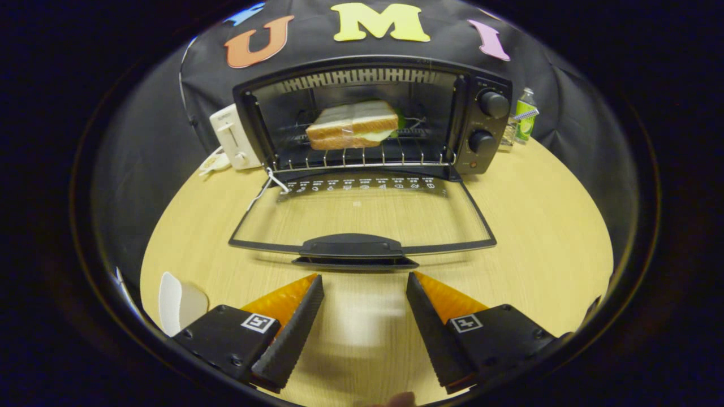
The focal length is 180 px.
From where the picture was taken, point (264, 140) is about 208 mm away.
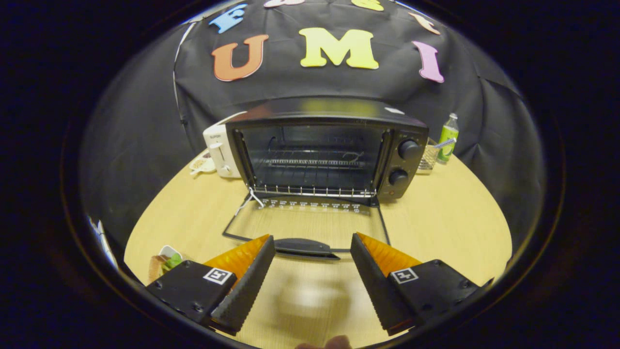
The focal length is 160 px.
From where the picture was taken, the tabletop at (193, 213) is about 273 mm away.
